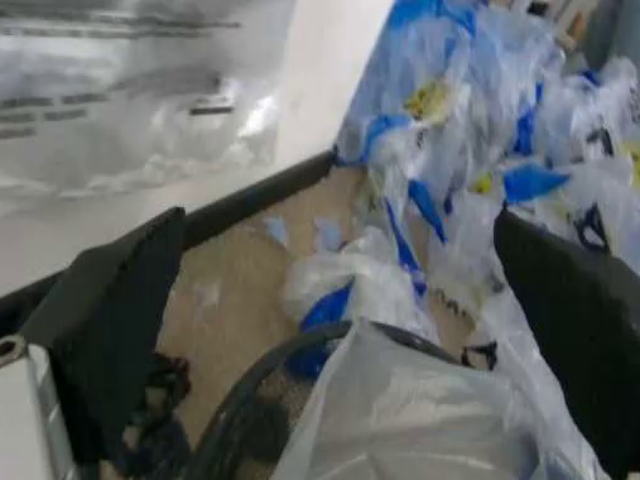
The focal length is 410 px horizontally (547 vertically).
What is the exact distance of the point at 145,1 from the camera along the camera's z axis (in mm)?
234

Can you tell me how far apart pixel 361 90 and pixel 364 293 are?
45.0cm

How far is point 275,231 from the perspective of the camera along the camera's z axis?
2.131 feet

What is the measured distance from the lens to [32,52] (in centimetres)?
19.9

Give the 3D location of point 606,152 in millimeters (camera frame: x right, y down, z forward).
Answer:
(598, -138, 877)

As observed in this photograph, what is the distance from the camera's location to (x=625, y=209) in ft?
2.223

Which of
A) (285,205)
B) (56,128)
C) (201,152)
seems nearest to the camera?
(56,128)

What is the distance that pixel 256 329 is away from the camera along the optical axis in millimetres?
538

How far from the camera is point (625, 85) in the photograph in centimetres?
93.5

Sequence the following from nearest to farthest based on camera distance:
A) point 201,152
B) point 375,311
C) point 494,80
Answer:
point 201,152 → point 375,311 → point 494,80

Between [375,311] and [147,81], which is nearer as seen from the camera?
[147,81]

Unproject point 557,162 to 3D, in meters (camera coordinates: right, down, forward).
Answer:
(0.527, -0.130, 0.930)

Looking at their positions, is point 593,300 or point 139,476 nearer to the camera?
point 593,300

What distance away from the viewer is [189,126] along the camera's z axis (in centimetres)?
30.6

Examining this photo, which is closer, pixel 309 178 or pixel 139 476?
pixel 139 476

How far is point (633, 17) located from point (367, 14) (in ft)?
4.084

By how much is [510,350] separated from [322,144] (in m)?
0.398

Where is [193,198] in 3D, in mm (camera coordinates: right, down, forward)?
(-160, -39, 511)

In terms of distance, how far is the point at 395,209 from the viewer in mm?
822

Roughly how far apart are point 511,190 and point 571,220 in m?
0.104

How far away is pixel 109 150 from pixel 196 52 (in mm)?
79

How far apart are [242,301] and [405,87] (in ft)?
1.698

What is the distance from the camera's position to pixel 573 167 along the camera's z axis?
747 mm
